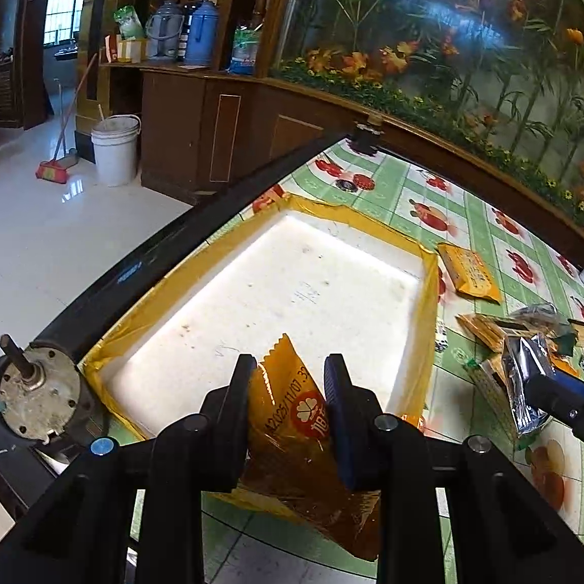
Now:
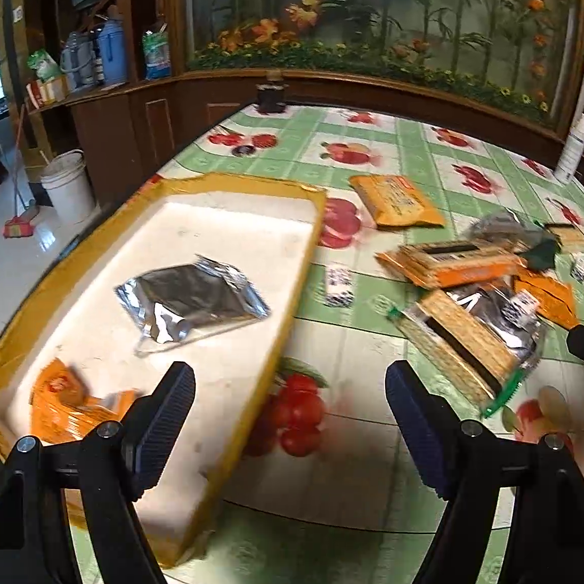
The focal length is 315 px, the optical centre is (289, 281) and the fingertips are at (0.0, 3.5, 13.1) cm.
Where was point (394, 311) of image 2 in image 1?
[472, 363]
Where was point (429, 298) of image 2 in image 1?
[494, 359]
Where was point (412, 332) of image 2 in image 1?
[481, 381]
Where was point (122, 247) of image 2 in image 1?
[248, 247]
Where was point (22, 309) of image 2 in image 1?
[157, 279]
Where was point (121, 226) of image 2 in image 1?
[252, 227]
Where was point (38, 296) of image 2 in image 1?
[173, 271]
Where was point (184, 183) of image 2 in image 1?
[313, 205]
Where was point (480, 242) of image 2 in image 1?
[528, 325]
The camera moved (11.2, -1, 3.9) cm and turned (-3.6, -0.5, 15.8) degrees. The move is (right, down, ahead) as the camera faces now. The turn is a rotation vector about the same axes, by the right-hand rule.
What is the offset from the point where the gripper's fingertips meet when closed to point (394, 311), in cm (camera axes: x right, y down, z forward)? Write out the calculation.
Same point in image 1: (472, 363)
Lens distortion: too large to triangulate
Depth by eye ~ 21.4 cm
Right of the camera ~ 7.5 cm
Down from the camera ~ 2.1 cm
Offset = (right, down, depth) - fingertips = (7.5, 2.1, 21.4) - (0.0, 3.5, 13.1) = (7.5, -1.4, 8.3) cm
Between the fingers? no
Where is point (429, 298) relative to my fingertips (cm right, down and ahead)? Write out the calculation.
Same point in image 1: (494, 359)
Lens distortion: too large to triangulate
Depth by eye ~ 21.6 cm
Right of the camera ~ 10.3 cm
Down from the camera ~ 1.3 cm
Offset = (right, down, depth) - fingertips = (10.3, 1.3, 21.6) - (0.0, 3.5, 13.1) = (10.3, -2.2, 8.5) cm
Between the fingers? no
